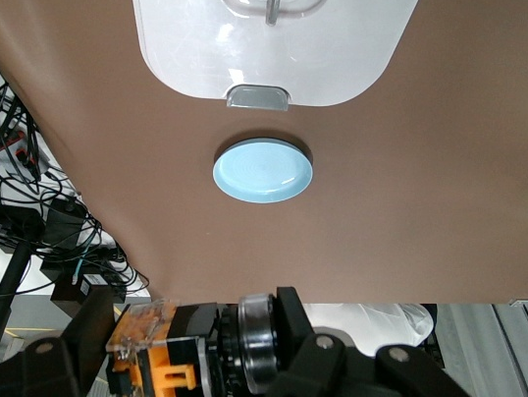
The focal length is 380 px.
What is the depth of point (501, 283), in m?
1.042
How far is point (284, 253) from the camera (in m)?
0.976
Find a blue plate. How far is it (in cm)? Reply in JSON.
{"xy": [259, 170], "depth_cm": 71.0}
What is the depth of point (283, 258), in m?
1.001
